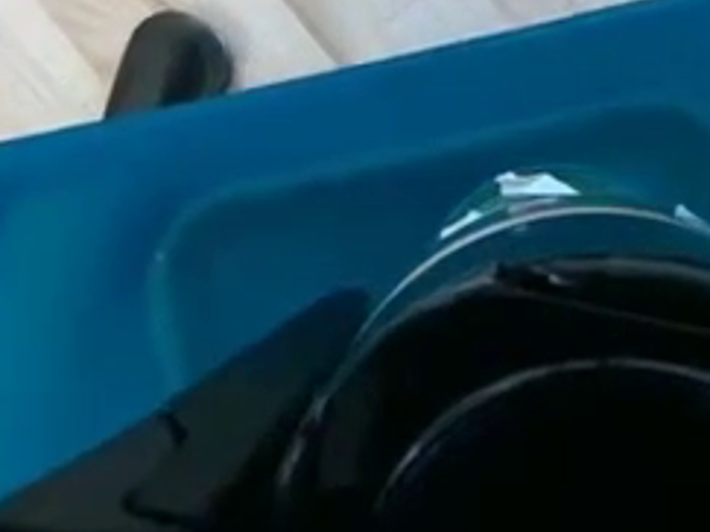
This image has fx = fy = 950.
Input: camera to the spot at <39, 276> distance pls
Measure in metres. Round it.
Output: 0.14
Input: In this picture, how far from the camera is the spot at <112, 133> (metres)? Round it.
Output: 0.11
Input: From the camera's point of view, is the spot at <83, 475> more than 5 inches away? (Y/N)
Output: N
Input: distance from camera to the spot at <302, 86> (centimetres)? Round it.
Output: 11
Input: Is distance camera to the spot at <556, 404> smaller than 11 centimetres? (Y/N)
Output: Y
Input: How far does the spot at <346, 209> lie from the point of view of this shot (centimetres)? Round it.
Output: 17
